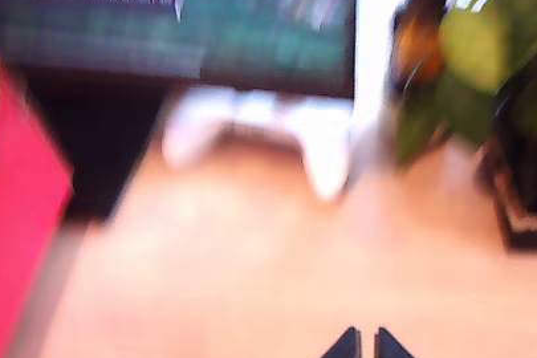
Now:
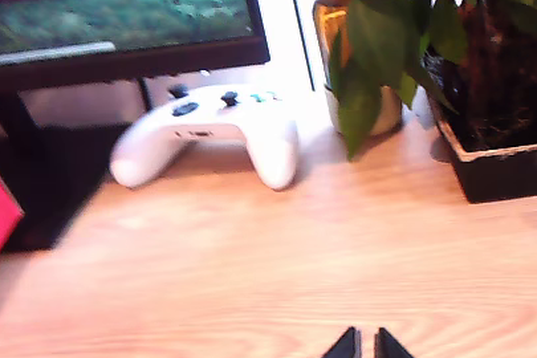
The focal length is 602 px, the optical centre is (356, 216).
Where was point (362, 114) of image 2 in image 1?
[419, 133]
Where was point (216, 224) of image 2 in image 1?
[269, 232]
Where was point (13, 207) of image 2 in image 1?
[69, 183]
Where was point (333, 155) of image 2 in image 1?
[381, 164]
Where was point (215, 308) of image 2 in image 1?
[273, 333]
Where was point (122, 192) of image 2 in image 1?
[174, 173]
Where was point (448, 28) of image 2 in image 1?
[528, 103]
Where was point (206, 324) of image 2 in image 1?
[266, 350]
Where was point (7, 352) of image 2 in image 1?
[80, 349]
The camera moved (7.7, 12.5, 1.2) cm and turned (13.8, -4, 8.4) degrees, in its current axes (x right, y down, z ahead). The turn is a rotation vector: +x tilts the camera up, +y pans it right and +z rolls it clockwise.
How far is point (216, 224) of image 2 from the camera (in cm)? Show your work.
In image 1: (269, 232)
Lens distortion: small
Corrected for the turn = (269, 232) rotated by (-13.8, 4, -8.4) degrees = (323, 390)
Shift in y = 390 - 224 = 166 px
Pixels from centre = 390 - 216 = 174 px
Depth = (focal length × move down - pixels from centre × move ahead) / shift = (602 × 12.5 - 174 × 1.2) / 166 = (7525 - 208.8) / 166 = 7316.2 / 166 = 44.1 cm
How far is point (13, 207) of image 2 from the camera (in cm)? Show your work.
In image 1: (69, 183)
Lens distortion: small
Corrected for the turn = (69, 183) rotated by (-13.8, 4, -8.4) degrees = (122, 367)
Shift in y = 367 - 207 = 160 px
Pixels from centre = 367 - 216 = 151 px
Depth = (focal length × move down - pixels from centre × move ahead) / shift = (602 × 12.5 - 151 × 1.2) / 160 = (7525 - 181.2) / 160 = 7343.8 / 160 = 45.9 cm
